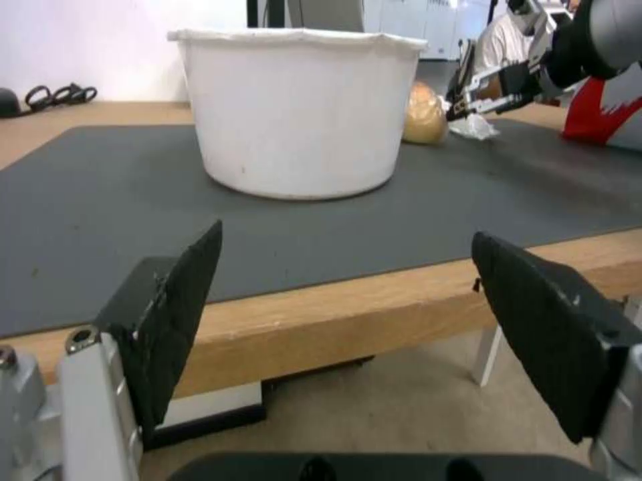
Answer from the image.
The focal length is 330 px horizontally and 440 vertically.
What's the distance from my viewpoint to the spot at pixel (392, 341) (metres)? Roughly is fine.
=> In camera coordinates, the spot at pixel (392, 341) has a depth of 0.18 metres.
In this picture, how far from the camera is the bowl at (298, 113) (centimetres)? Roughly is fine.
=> From where the picture was taken, the bowl at (298, 113) is about 24 centimetres away.
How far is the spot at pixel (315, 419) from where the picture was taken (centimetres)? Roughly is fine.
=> The camera sees the spot at pixel (315, 419) at a depth of 110 centimetres.
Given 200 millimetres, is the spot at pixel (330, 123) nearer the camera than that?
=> No
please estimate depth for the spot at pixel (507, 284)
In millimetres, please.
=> The spot at pixel (507, 284) has a depth from the camera of 104 millimetres.
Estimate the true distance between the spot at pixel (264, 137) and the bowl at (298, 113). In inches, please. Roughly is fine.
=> As the crow flies, the spot at pixel (264, 137) to the bowl at (298, 113) is 1 inch.
